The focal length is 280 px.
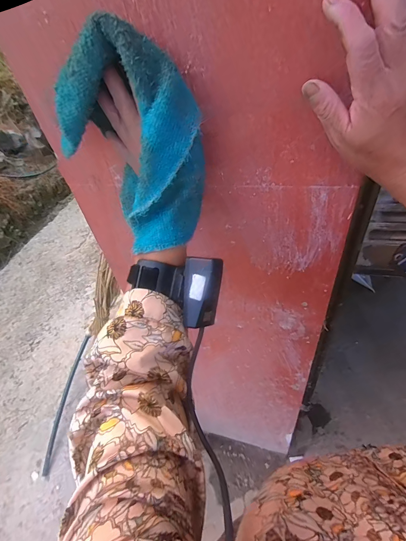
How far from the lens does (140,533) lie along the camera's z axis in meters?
0.15

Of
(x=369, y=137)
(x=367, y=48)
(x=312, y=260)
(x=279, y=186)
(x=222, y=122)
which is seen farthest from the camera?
(x=312, y=260)

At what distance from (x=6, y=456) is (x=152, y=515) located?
157.5 cm

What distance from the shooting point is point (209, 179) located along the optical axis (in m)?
0.35

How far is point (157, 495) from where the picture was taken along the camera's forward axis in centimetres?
17.1

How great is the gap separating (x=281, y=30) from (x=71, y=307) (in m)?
1.91

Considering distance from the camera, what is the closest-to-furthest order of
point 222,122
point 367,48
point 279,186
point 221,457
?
point 367,48
point 222,122
point 279,186
point 221,457

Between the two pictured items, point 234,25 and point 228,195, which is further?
point 228,195

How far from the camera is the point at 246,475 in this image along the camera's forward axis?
1.11 m

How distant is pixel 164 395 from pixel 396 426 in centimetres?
143.7

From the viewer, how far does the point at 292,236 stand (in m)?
0.38

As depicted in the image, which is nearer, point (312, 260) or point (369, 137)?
point (369, 137)

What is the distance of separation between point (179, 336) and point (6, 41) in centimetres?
37.4

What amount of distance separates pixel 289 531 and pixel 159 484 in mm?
87

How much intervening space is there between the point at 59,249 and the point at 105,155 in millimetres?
2456

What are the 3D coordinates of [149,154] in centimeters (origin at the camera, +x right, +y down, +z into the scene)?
(-4.5, -9.9, 23.5)

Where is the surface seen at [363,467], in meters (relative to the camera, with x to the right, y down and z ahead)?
(0.131, 0.162, 0.226)

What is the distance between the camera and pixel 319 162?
0.30 metres

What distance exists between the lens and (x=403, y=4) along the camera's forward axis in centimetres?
18.8

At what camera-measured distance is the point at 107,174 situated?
0.40 m

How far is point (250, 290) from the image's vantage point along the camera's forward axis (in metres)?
0.48

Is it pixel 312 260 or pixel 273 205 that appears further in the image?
pixel 312 260

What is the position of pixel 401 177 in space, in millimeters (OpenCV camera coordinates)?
(176, -82, 243)
